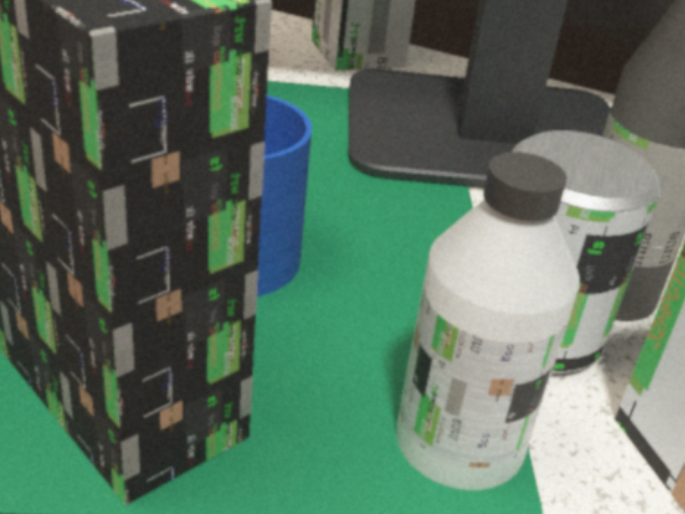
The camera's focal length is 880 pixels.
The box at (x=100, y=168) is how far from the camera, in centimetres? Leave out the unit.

27.5

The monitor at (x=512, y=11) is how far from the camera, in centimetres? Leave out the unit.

59.4

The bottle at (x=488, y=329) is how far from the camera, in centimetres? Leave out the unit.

34.1

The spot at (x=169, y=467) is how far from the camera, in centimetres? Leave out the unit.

37.7

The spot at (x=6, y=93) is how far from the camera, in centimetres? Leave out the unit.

31.5

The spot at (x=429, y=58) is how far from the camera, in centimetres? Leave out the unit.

80.3

